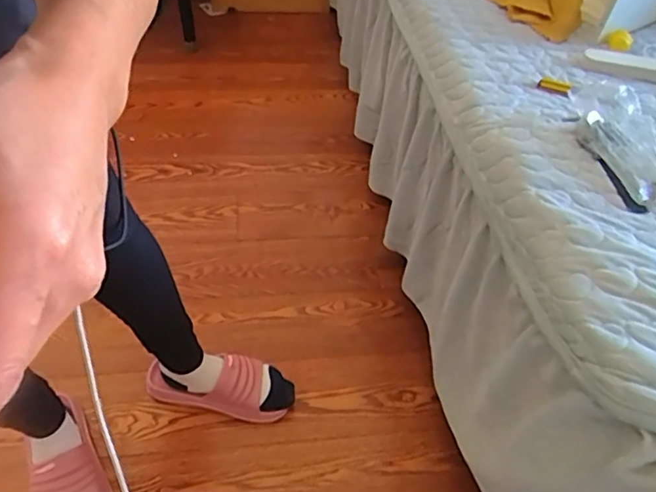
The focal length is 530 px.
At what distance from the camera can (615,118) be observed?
27.85 inches

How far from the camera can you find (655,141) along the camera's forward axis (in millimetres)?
657

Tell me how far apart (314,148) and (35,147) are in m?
1.25

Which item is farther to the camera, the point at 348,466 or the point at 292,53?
the point at 292,53

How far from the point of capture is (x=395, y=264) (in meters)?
1.09

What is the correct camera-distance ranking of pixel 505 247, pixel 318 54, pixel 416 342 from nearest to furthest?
pixel 505 247 → pixel 416 342 → pixel 318 54

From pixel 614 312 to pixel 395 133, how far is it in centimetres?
62.0

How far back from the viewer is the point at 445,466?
84.1cm

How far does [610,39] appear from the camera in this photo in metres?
0.95

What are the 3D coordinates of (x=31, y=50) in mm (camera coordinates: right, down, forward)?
(-108, -71, 191)

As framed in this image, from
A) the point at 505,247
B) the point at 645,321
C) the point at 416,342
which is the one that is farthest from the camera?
the point at 416,342

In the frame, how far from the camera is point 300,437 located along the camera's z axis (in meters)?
0.88

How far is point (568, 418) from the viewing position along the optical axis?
51.8 centimetres

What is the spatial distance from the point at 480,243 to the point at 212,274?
0.58m

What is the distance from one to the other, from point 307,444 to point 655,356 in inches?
22.34

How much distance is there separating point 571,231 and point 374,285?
53.3 cm

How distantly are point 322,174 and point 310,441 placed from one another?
64.8 centimetres

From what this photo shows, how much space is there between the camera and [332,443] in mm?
879

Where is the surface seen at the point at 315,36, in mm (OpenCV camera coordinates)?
(-39, -684, 1704)

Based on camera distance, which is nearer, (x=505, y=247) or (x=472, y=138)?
(x=505, y=247)

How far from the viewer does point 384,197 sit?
1.20 meters

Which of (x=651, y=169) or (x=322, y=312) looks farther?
(x=322, y=312)

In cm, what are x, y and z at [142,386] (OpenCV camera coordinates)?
(-31.7, 24.0, 91.3)
